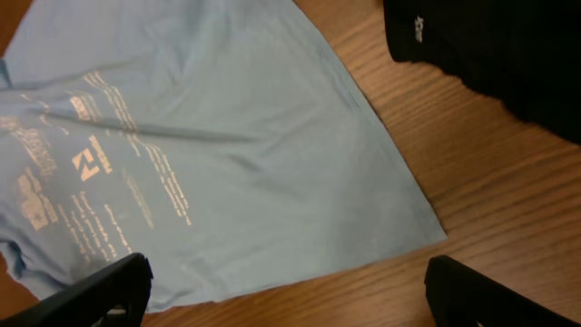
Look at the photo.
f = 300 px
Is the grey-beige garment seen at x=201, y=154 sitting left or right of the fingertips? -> left
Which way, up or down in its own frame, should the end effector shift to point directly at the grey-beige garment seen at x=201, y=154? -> down
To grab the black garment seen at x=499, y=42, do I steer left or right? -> right
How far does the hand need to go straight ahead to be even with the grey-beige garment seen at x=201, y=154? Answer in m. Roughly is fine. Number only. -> 0.24
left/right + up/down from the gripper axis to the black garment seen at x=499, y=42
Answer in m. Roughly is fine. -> 0.15 to the right / 0.06 up
